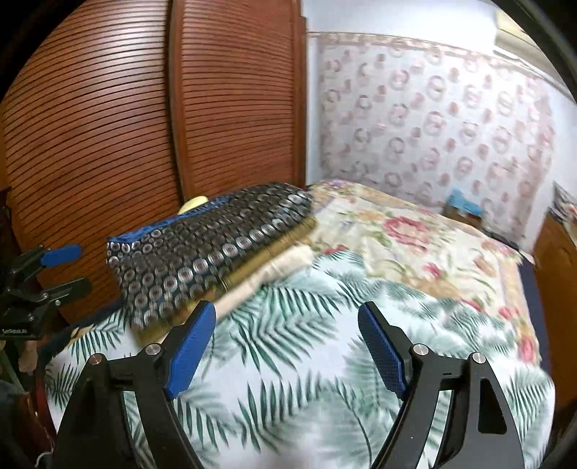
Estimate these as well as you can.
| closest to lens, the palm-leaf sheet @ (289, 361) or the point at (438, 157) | palm-leaf sheet @ (289, 361) |
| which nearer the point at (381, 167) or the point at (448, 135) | point at (448, 135) |
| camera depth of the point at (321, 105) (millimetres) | 1821 |
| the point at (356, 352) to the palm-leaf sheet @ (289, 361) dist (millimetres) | 68 |
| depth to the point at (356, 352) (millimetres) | 203 |
